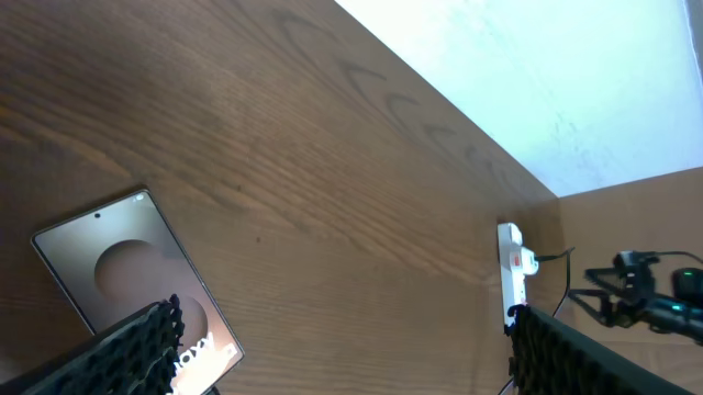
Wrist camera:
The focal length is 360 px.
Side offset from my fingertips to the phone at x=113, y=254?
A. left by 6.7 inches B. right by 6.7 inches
A
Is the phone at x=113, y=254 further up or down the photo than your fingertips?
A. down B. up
B
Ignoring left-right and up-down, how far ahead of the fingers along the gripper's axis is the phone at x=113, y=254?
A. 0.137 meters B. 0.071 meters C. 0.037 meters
A
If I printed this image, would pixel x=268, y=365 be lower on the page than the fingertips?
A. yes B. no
A
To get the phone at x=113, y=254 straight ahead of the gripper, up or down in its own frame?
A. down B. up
A
